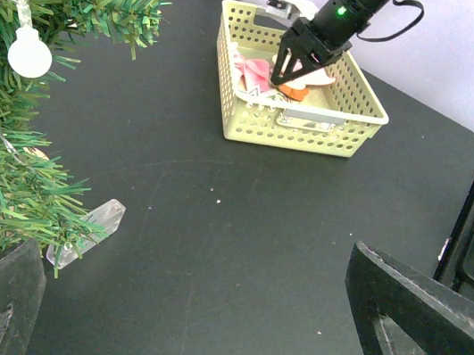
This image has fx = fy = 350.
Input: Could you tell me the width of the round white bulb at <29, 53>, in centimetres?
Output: Measured across, the round white bulb at <29, 53> comes to 1.5 cm.
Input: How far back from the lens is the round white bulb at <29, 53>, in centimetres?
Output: The camera sees the round white bulb at <29, 53> at a depth of 13.3 cm.
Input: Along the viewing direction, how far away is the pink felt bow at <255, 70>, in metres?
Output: Seen from the camera, the pink felt bow at <255, 70> lies at a depth of 0.604 m.
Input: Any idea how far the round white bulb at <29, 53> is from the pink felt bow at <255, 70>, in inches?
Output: Taking depth into account, the round white bulb at <29, 53> and the pink felt bow at <255, 70> are 20.0 in apart.
